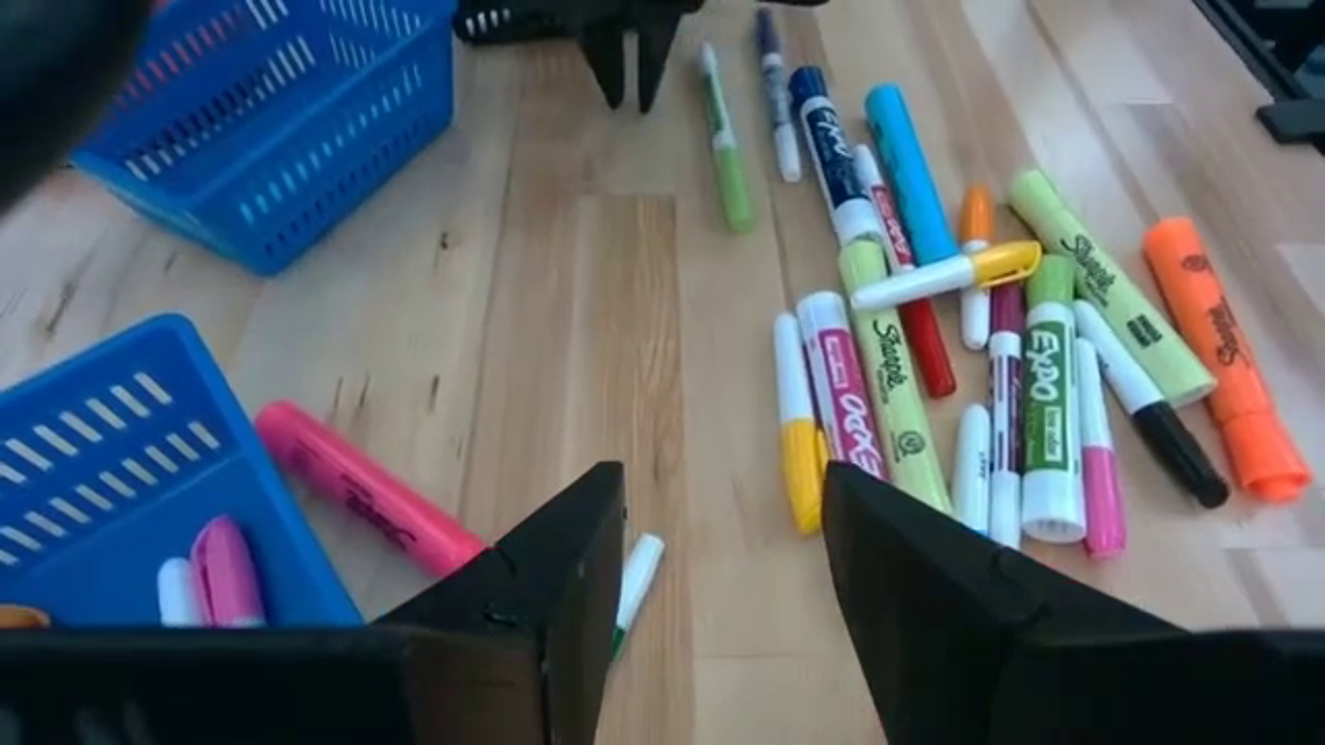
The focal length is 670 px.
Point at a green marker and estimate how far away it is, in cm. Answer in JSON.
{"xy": [1139, 323], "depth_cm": 24.9}
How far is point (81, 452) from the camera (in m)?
0.203
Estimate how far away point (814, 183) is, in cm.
31.3
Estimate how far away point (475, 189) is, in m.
0.311
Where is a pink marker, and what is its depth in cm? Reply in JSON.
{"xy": [342, 474], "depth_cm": 21.6}
